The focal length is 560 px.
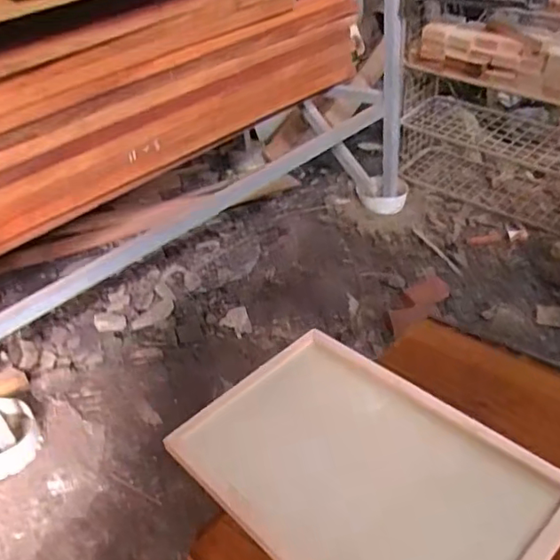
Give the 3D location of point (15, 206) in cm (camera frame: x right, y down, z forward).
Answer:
(-94.2, -25.9, 190.3)

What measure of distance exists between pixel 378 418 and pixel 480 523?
0.171 m

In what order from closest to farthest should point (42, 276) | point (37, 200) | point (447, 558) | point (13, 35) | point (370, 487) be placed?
1. point (447, 558)
2. point (370, 487)
3. point (13, 35)
4. point (37, 200)
5. point (42, 276)

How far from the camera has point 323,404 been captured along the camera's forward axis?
2.515 ft

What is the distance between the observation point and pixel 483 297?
7.890 ft

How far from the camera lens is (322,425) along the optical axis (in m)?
0.740

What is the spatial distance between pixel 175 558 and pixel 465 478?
1138mm

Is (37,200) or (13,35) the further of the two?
(37,200)

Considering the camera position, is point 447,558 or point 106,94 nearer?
point 447,558

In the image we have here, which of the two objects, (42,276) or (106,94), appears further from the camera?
(42,276)

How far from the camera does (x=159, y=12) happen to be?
208.8cm

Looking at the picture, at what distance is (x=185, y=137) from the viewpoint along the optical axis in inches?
94.92

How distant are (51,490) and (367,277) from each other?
1645 millimetres

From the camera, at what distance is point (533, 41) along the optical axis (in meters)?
2.442

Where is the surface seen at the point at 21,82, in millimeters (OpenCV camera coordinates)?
(-844, -639, 1750)

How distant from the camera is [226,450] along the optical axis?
0.716 meters

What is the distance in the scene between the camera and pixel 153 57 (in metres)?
2.155

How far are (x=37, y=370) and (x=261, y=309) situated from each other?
3.162 ft

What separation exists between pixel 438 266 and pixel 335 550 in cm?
222.2

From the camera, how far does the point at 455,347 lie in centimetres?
99.1

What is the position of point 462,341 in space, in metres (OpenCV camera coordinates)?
(0.310, 0.107, 1.000)

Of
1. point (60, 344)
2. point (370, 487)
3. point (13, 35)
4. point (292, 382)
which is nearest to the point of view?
point (370, 487)

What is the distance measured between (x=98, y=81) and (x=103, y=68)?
0.047 metres
